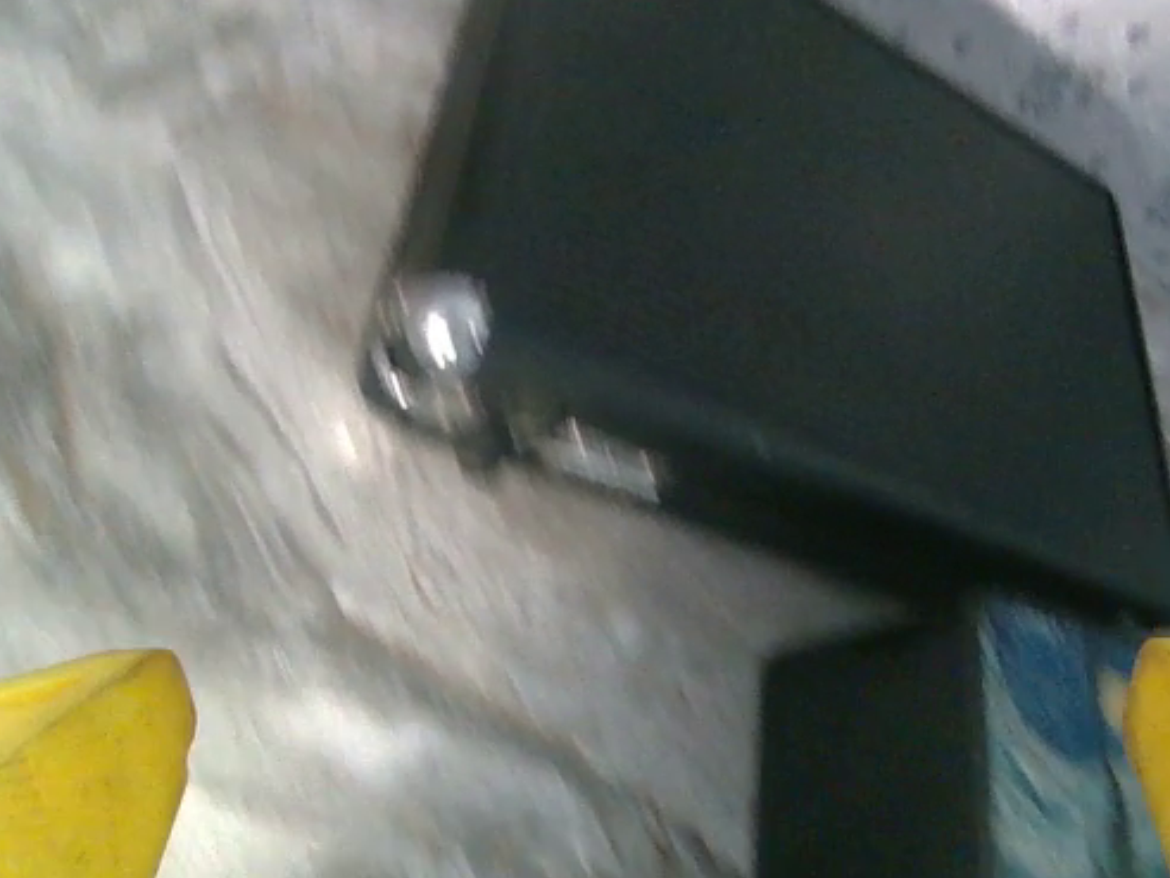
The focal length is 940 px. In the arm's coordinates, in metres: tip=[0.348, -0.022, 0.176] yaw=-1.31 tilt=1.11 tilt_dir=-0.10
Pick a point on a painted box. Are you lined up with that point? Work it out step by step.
Painted box: pixel (1057, 750)
Where the gripper would land, going straight down: (236, 801)
Error right in the picture ~ 0.166 m
Error up in the picture ~ 0.013 m
Picture right, in the arm's axes = (cos(yaw), sin(yaw)) = (cos(-1.31), sin(-1.31)) = (0.258, -0.966)
Picture up, in the arm's axes = (-sin(yaw), cos(yaw)) = (0.966, 0.258)
Move = error right * picture right + error up * picture up = 0.166 * (0.258, -0.966) + 0.013 * (0.966, 0.258) = (0.055, -0.157) m
New position = tip + move = (0.348, -0.022) + (0.055, -0.157) = (0.403, -0.179) m
Distance to move = sqrt(0.055**2 + (-0.157)**2) = 0.166 m
Lined up (within 0.02 m)? 0.166 >= 0.02, so no
